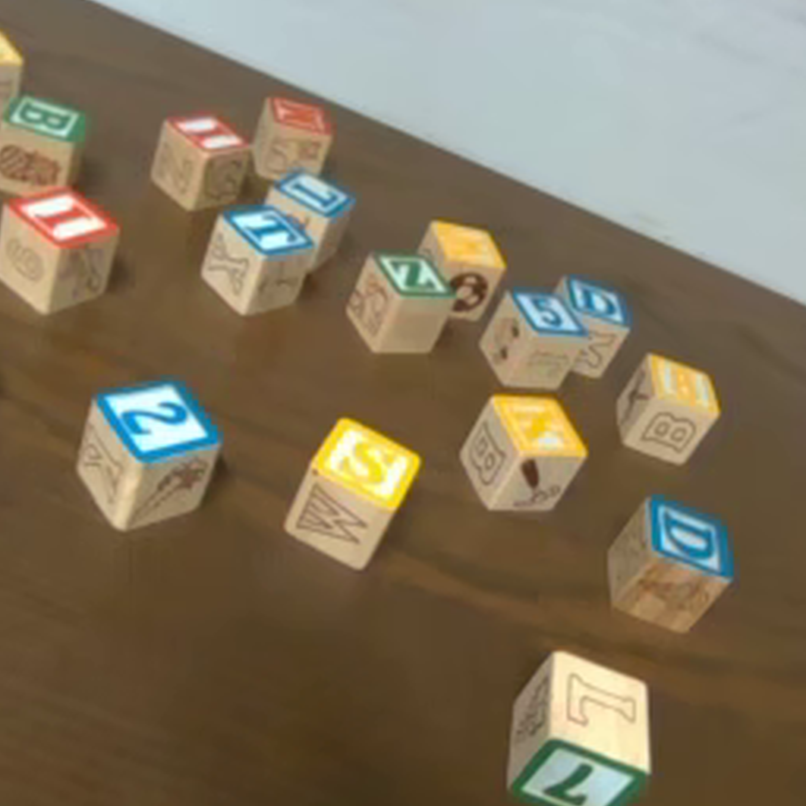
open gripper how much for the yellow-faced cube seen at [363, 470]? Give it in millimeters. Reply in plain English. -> The yellow-faced cube seen at [363, 470] has a width of 28 millimeters.
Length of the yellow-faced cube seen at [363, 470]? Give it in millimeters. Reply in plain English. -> The longest side of the yellow-faced cube seen at [363, 470] is approximately 43 millimeters.
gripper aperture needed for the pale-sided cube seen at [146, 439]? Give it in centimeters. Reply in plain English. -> To grasp the pale-sided cube seen at [146, 439], the gripper must open about 4.3 centimeters.
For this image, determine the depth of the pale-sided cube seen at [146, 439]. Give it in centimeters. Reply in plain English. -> The camera is separated from the pale-sided cube seen at [146, 439] by 29.5 centimeters.
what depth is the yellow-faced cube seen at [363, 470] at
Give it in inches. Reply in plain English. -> The yellow-faced cube seen at [363, 470] has a depth from the camera of 12.6 inches.
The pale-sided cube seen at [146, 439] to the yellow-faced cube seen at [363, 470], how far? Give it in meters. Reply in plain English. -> The yellow-faced cube seen at [363, 470] lies at a distance from the pale-sided cube seen at [146, 439] of about 0.068 meters.
